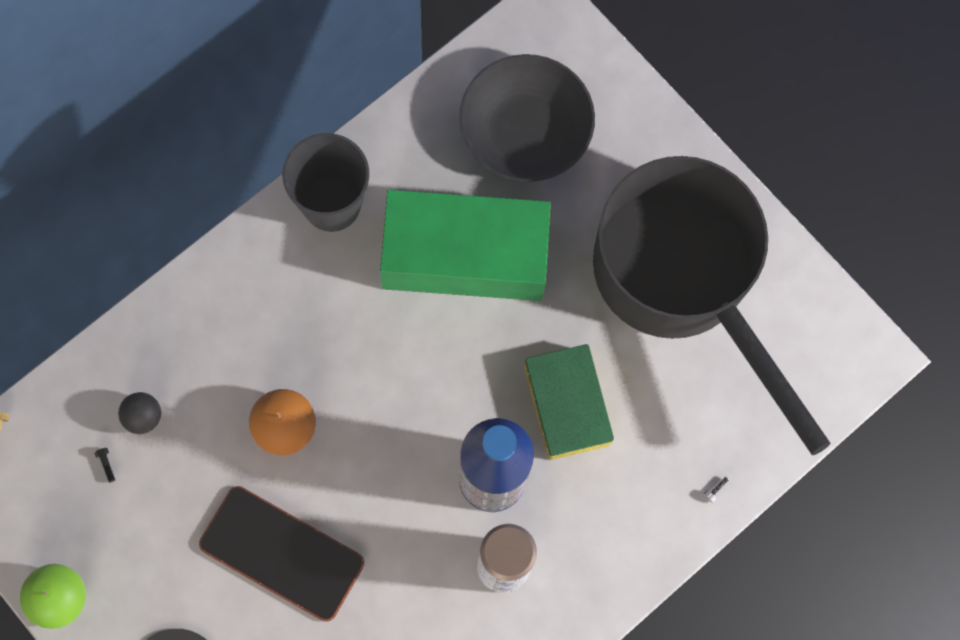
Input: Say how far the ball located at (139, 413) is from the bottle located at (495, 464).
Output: 0.38 m.
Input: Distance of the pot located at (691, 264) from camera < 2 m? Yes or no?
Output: Yes.
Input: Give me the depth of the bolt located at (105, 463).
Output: 1.66 m.
